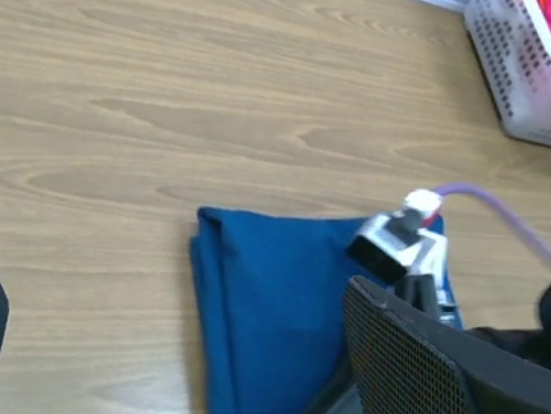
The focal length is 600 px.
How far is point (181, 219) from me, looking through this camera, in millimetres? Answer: 439 mm.
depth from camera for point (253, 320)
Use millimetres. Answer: 422 mm.
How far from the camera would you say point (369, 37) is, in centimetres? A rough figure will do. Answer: 67 cm.
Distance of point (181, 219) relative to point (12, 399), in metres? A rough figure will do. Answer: 0.17 m.
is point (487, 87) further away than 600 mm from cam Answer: Yes.
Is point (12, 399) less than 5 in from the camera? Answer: No.
